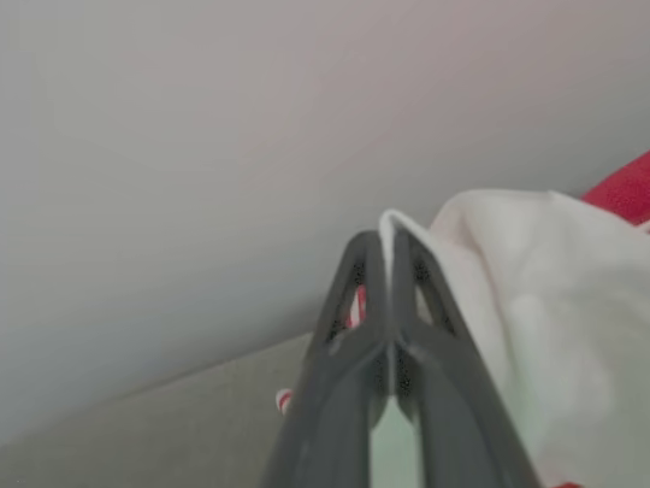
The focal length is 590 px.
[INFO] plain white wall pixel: (104,43)
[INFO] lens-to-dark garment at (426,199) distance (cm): not in frame
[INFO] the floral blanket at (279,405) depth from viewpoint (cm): not in this picture
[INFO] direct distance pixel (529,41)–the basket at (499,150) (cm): not in the image
